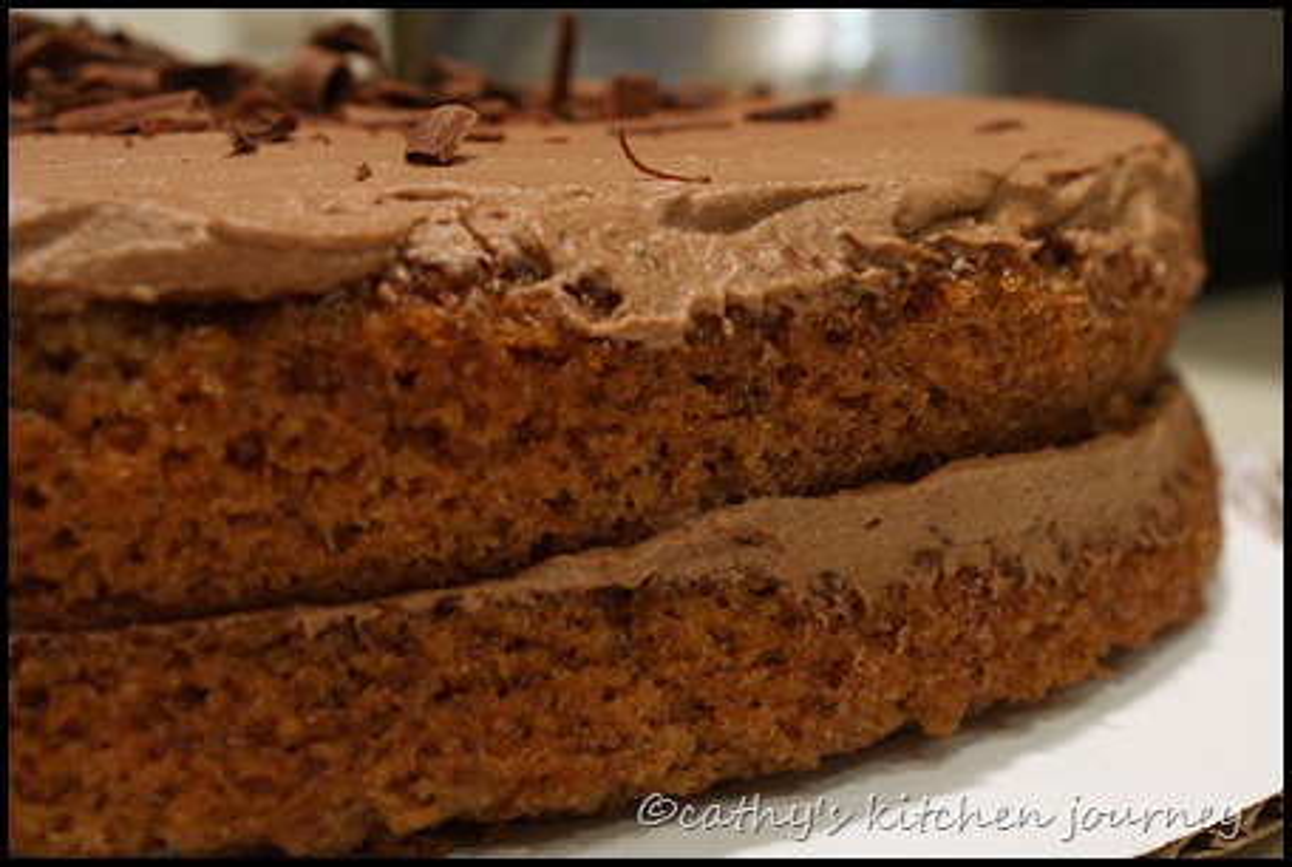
Operator: How far does the chocolate shaving at (x=140, y=114) extend at its longest? No need to be exact.
Robot: About 24 mm
Operator: Which of the two-layer sponge cake and the chocolate shaving at (x=140, y=114) is at the front, depth-wise?
Robot: The two-layer sponge cake
